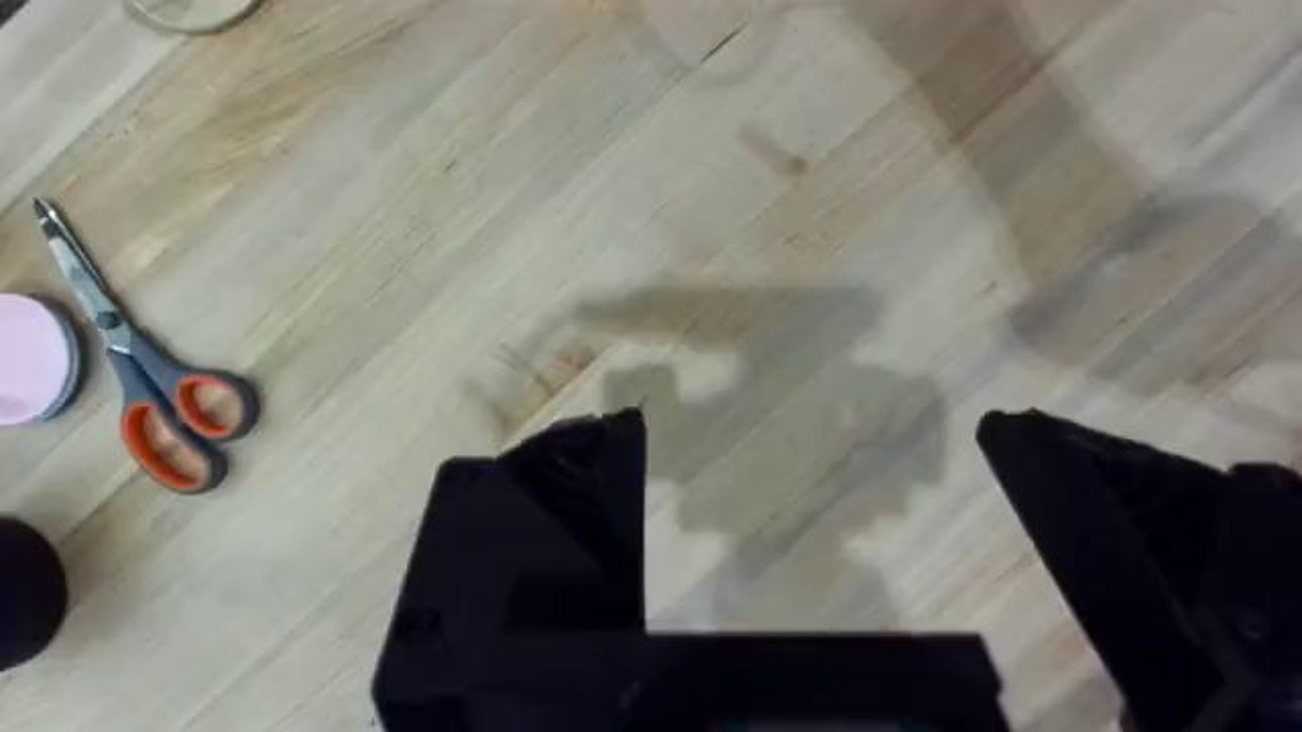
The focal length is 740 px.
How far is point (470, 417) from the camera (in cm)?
44.6
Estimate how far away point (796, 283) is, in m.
0.434
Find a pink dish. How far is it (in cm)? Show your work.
Position in the image: (31, 356)
Opposite edges: (43, 299), (43, 421)
Size in the image = 421 − 299 = 122 px
Actual size ≈ 7.4 cm
Distance = focal length × actual size ÷ size in the image = 740 × 7.4 ÷ 122 = 44.9 cm
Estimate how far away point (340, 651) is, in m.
0.450
